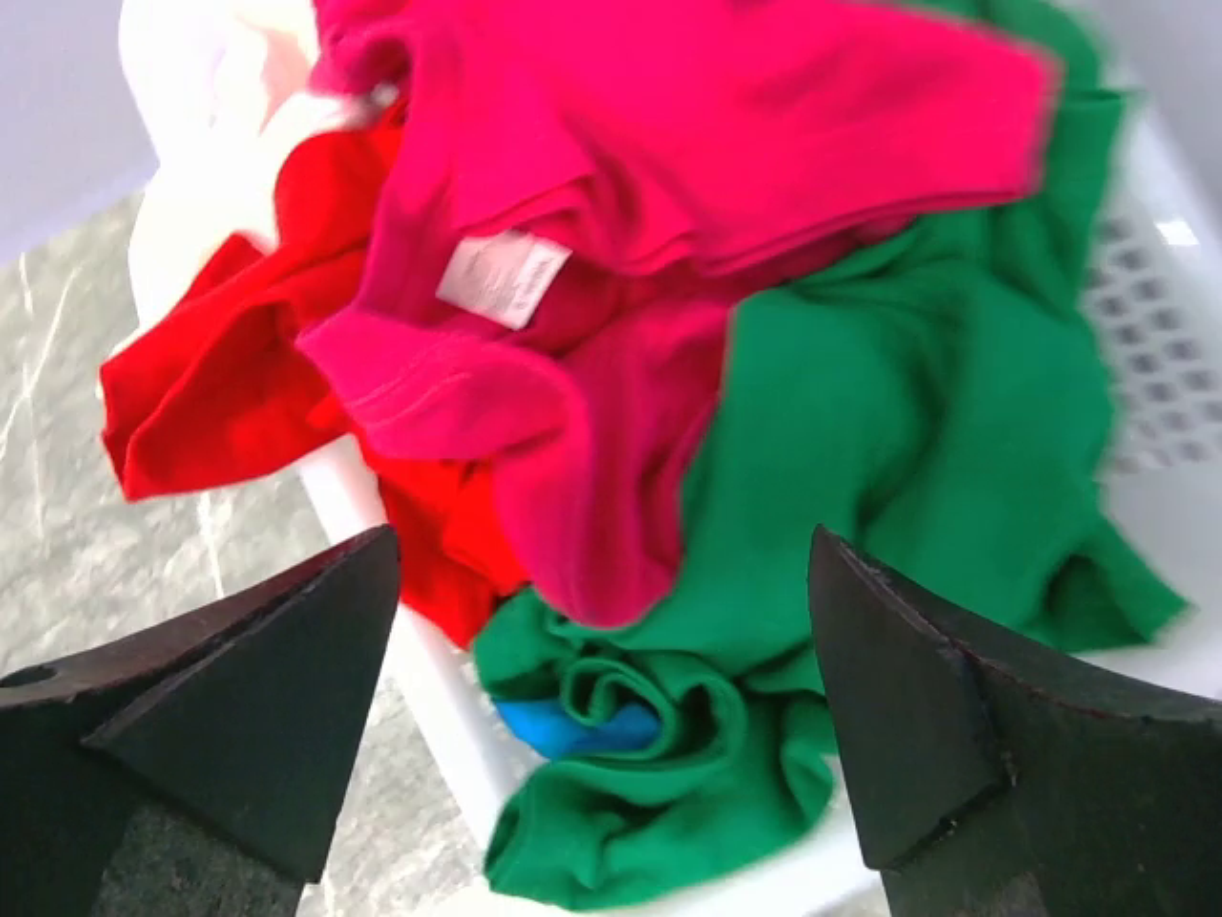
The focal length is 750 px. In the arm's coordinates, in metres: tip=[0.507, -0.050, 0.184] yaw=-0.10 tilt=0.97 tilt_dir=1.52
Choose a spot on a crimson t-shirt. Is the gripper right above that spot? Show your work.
Crimson t-shirt: pixel (631, 249)
Going straight down, the gripper lands at: (616, 543)
Error right in the image ≈ 0.004 m
Error up in the image ≈ 0.075 m
Image right, in the arm's axes = (cos(yaw), sin(yaw)) = (cos(-0.10), sin(-0.10)) = (0.995, -0.100)
Image up, in the arm's axes = (-sin(yaw), cos(yaw)) = (0.100, 0.995)
Move = error right × image right + error up × image up = 0.004 × (0.995, -0.100) + 0.075 × (0.100, 0.995) = (0.011, 0.074) m
New position = tip + move = (0.507, -0.050) + (0.011, 0.074) = (0.518, 0.024) m
Length of the move = √(0.011² + 0.074²) = 0.075 m
Lined up (within 0.02 m)? 0.075 ≥ 0.02, so no
